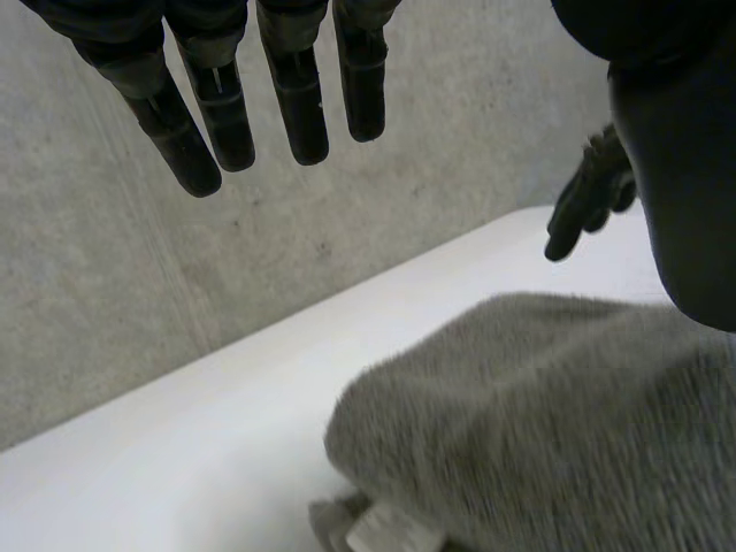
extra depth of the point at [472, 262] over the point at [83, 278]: 12.5 centimetres
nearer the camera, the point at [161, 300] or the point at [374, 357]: The point at [374, 357]
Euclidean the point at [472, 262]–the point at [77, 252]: 50.7 centimetres
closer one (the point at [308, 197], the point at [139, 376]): The point at [139, 376]
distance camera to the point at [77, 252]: 52.5 centimetres
